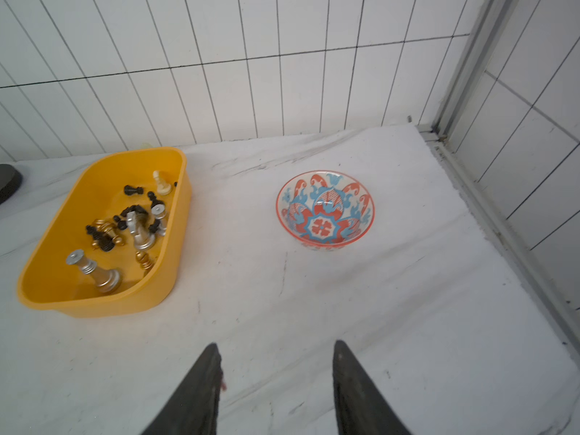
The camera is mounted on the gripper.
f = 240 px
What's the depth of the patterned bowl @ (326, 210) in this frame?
36.1 cm
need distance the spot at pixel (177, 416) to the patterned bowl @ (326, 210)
31.7 cm
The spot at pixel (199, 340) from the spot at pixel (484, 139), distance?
51.0 cm
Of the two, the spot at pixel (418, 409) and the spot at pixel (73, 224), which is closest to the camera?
the spot at pixel (418, 409)
